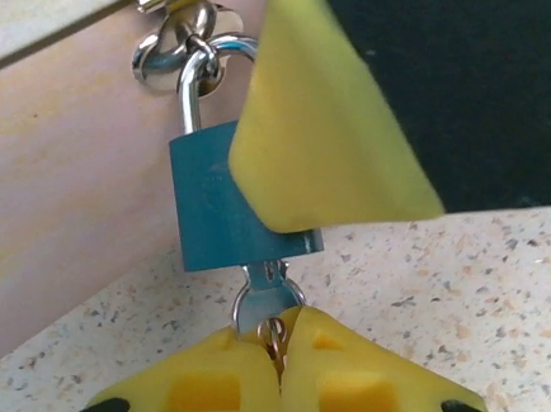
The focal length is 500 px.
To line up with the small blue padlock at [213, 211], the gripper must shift left.
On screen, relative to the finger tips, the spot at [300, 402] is lower.
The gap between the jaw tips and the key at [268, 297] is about 1.1 cm.
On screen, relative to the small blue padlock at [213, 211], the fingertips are lower.
